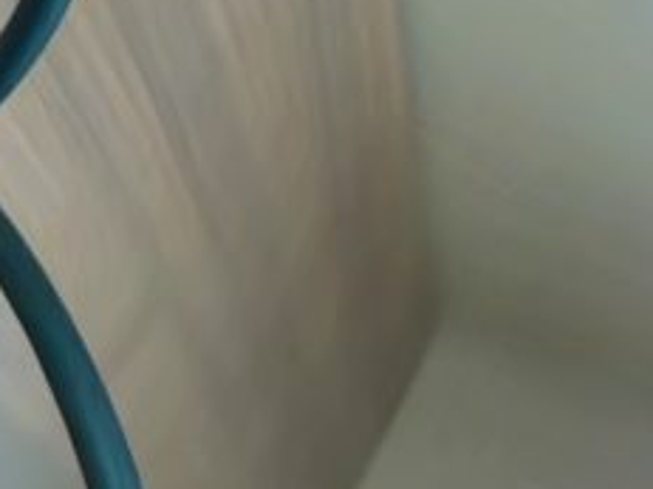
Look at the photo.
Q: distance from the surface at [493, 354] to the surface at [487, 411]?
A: The Euclidean distance from the surface at [493, 354] to the surface at [487, 411] measures 6.3 cm.
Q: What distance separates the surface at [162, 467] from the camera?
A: The camera sees the surface at [162, 467] at a depth of 54.8 cm.
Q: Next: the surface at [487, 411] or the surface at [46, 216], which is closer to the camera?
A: Of the surface at [46, 216] and the surface at [487, 411], the one nearer the lens is the surface at [46, 216].
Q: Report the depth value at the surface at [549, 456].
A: The camera is separated from the surface at [549, 456] by 97.6 cm.
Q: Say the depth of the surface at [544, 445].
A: Looking through the camera, the surface at [544, 445] is about 98.3 cm away.
